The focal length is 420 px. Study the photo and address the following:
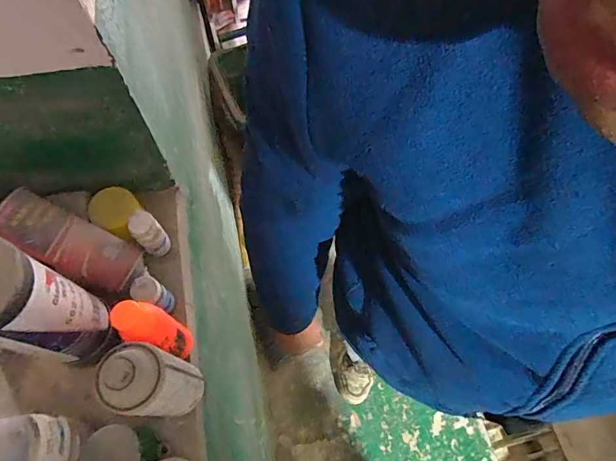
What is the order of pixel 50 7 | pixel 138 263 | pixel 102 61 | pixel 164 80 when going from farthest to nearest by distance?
pixel 164 80, pixel 138 263, pixel 102 61, pixel 50 7

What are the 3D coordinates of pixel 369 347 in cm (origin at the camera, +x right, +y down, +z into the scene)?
(7.5, 14.4, 51.0)

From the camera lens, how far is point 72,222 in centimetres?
50.7

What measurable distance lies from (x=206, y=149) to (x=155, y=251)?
1.002 m

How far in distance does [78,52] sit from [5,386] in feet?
1.391

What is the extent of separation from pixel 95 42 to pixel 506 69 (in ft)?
1.195

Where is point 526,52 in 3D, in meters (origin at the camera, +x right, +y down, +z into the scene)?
(0.089, -0.073, 0.170)

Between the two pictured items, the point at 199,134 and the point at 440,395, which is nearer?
the point at 440,395

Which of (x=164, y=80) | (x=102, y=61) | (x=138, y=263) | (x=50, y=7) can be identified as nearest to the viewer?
(x=50, y=7)

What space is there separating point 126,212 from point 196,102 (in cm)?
99.4

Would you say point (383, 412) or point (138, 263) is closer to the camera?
point (138, 263)

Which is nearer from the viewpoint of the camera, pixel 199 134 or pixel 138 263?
pixel 138 263

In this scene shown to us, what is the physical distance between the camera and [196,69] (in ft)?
4.664

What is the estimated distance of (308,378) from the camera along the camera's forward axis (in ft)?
4.988

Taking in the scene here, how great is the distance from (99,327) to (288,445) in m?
1.121

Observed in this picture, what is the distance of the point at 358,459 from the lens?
4.638 feet

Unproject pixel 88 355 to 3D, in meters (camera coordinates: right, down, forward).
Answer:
(-0.259, 0.148, 0.490)

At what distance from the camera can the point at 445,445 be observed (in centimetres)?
143.4

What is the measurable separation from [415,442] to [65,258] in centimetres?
133.7

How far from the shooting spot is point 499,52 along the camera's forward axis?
172 millimetres

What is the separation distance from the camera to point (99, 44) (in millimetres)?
384

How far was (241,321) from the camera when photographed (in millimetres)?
1054

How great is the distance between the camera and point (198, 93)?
144.2 centimetres
